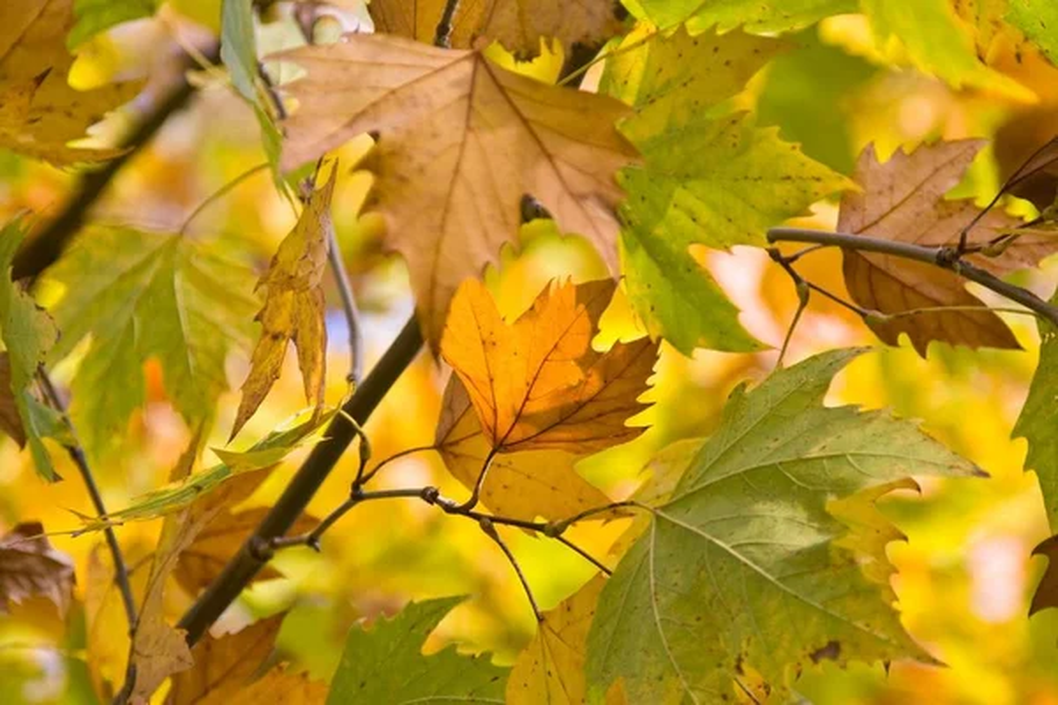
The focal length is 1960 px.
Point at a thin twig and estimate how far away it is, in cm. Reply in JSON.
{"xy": [101, 510], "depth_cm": 96.8}
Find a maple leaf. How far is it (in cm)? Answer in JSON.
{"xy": [461, 152], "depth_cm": 72.3}
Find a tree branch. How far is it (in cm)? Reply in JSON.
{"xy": [302, 483], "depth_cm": 94.9}
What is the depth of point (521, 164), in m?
0.730
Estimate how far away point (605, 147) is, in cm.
73.4
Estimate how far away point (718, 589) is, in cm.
76.3
